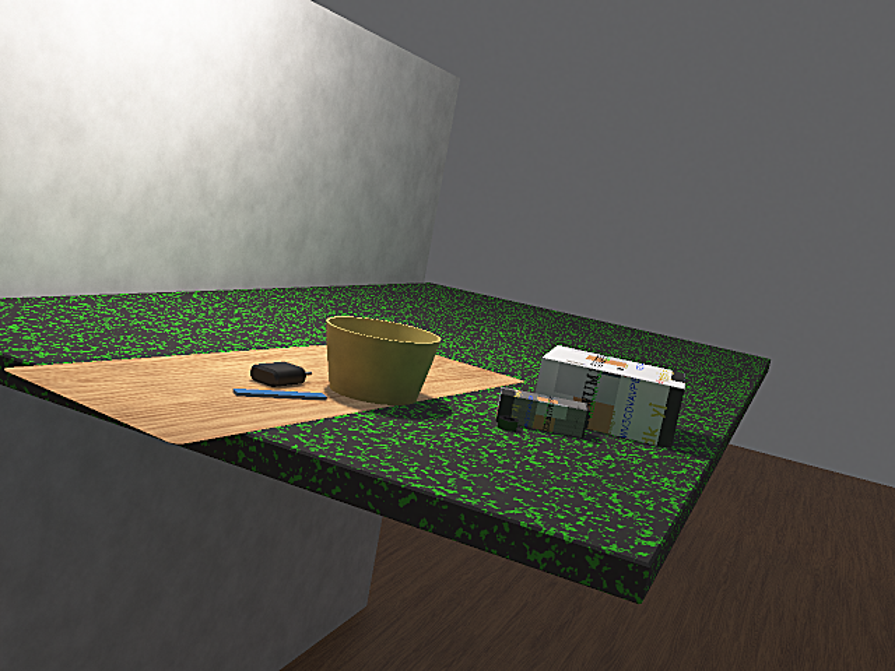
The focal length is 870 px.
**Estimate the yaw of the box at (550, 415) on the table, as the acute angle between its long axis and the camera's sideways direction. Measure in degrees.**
4 degrees

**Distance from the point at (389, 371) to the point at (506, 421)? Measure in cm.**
12.6 cm

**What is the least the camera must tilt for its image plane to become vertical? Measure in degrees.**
9 degrees

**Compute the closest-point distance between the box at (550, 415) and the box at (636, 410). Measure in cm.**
1.3 cm

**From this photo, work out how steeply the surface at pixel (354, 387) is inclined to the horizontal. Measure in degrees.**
77 degrees

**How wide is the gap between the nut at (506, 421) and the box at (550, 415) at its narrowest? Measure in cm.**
0.8 cm

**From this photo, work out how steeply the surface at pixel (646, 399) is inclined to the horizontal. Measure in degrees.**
90 degrees

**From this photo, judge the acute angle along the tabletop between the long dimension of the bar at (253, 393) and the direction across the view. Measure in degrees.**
28 degrees

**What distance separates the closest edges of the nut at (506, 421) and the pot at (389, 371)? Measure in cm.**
8.8 cm

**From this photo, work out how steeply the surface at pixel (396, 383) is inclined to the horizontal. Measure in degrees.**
77 degrees

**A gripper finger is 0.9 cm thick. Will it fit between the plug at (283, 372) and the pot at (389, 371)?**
Yes

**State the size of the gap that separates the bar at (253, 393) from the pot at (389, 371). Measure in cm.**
2.5 cm

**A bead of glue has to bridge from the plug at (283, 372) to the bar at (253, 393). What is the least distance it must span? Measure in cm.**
2.0 cm

